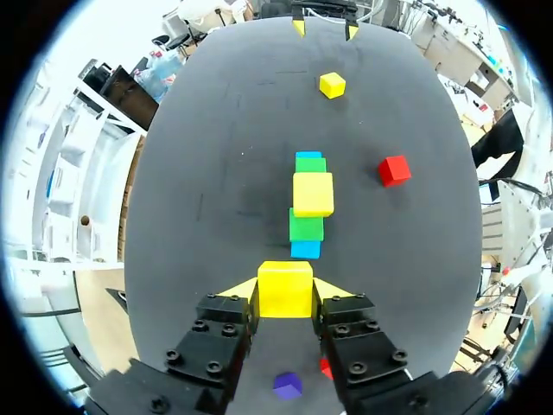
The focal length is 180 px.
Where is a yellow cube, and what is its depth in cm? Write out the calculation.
Pixel: (314, 194)
Edge pixels: (313, 172), (313, 216)
Size in pixels = 216 - 172 = 44 px
True size ≈ 3.4 cm
Depth = focal length * true size / size in pixels = 180 * 3.4 / 44 = 13.9 cm
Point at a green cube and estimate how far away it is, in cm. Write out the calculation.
Pixel: (304, 228)
Edge pixels: (289, 225), (322, 225)
Size in pixels = 322 - 289 = 33 px
True size ≈ 2.9 cm
Depth = focal length * true size / size in pixels = 180 * 2.9 / 33 = 15.8 cm
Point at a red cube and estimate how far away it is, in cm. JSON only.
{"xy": [394, 172], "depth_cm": 19.2}
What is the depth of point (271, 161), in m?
0.241
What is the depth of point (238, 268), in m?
0.222
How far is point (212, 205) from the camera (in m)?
0.239
